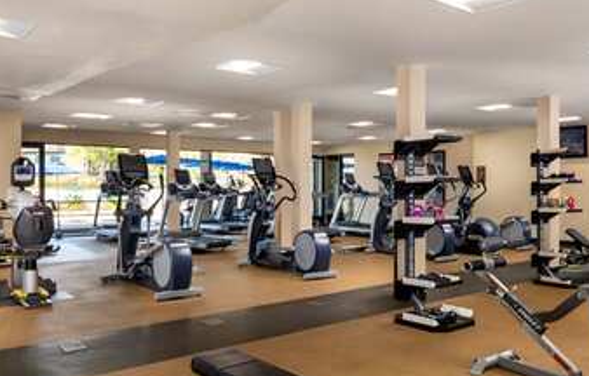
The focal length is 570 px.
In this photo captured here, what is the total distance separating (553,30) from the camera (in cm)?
459

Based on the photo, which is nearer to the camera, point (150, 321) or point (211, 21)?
point (211, 21)

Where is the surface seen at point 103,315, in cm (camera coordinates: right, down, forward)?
(-173, 120, 566)

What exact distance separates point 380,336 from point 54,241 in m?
9.65

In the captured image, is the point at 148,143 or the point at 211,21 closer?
the point at 211,21

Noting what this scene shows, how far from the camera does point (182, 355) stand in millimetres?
4274

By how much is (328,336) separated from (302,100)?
4877 millimetres

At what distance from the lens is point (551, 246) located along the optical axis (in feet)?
25.1

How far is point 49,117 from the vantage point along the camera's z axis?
11.8 m

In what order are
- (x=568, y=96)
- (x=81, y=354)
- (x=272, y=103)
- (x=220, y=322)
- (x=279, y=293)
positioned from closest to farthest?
(x=81, y=354) < (x=220, y=322) < (x=279, y=293) < (x=568, y=96) < (x=272, y=103)

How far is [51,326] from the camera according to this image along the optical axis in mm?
5319

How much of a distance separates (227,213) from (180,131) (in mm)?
2196

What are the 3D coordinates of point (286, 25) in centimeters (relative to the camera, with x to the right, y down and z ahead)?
(-4, -135, 485)

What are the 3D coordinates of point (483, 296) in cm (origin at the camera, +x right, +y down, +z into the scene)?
(208, 120, 597)

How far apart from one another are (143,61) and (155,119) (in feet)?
18.5

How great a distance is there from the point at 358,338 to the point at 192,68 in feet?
12.3

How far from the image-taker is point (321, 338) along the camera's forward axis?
4.57 m

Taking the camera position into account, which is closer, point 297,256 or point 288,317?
point 288,317

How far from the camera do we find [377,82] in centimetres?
717

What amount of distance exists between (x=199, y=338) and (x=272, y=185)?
3.71 m

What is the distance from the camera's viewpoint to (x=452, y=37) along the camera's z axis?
495 centimetres

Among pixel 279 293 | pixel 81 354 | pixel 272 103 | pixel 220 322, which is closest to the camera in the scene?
pixel 81 354

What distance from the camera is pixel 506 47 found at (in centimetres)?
524
